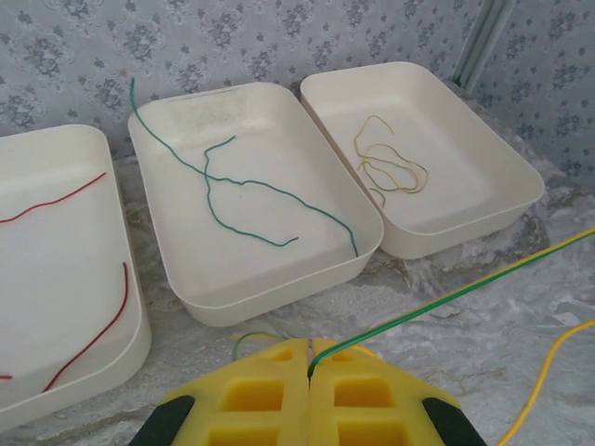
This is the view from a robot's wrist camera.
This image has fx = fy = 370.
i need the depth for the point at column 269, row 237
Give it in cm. 50.2
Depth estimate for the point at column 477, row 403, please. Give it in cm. 39.4
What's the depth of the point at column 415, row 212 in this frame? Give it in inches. 21.7
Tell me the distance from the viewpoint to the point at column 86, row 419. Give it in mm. 358
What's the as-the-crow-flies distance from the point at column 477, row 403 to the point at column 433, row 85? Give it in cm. 51.7
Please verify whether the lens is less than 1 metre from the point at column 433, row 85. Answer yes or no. Yes
